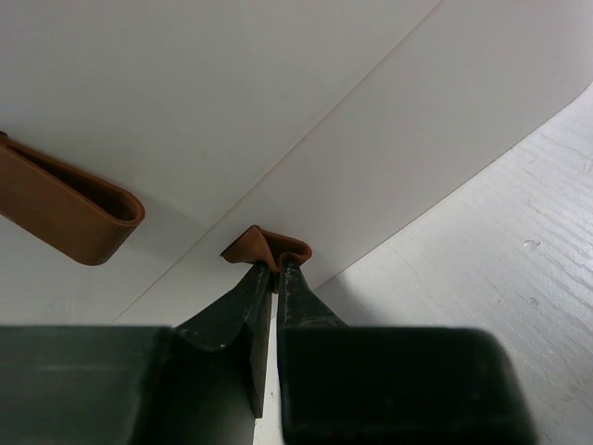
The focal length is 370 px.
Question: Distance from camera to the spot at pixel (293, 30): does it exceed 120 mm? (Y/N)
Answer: N.

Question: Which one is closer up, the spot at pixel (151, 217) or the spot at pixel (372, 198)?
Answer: The spot at pixel (151, 217).

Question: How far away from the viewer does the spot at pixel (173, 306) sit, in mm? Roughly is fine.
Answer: Approximately 157 mm.

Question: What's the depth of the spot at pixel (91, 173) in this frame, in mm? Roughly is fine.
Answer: Approximately 90 mm.

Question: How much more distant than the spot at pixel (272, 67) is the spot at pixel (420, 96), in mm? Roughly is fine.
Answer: Approximately 21 mm.

